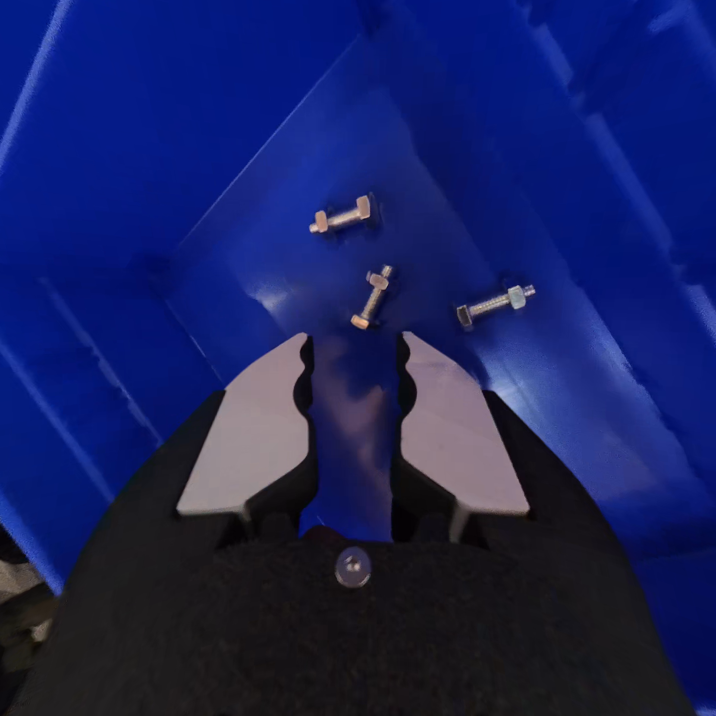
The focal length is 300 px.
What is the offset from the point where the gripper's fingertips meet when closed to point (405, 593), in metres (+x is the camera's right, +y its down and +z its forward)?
(0.008, 0.045, -0.097)

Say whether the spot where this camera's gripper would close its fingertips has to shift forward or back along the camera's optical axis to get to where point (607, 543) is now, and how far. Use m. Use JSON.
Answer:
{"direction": "back", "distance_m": 0.087}

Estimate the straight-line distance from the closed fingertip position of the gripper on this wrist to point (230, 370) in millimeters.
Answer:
88

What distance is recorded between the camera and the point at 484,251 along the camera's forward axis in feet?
0.415

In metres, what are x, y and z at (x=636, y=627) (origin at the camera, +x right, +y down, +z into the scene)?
(0.043, 0.041, 0.046)

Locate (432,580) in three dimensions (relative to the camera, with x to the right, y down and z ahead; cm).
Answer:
(1.2, 3.5, 4.7)

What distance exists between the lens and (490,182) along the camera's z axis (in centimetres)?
11.9

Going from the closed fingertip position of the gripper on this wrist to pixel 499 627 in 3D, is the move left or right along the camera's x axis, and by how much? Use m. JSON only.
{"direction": "right", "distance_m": 0.021}

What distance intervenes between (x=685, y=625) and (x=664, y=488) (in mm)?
50

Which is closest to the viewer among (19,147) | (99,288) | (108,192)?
(19,147)

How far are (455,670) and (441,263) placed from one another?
0.127m

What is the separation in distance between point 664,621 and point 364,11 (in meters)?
0.267

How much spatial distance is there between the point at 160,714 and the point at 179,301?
182 millimetres

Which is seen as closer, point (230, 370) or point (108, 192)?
point (108, 192)

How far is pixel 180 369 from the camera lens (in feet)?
0.542

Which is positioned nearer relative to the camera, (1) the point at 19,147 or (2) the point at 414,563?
(2) the point at 414,563

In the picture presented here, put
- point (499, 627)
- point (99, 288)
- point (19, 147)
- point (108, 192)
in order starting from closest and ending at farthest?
point (499, 627) → point (19, 147) → point (108, 192) → point (99, 288)

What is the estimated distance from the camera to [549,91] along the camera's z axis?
78mm

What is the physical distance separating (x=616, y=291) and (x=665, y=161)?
48 millimetres

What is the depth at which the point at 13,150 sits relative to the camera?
9.3 centimetres

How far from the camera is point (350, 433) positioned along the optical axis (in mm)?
169

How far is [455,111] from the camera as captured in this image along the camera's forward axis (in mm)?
117

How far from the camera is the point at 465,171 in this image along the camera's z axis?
121mm

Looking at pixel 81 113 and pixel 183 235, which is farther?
pixel 183 235

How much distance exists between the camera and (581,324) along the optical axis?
12.3cm

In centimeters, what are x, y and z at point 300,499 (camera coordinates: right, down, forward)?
(-1.4, 3.4, 7.3)
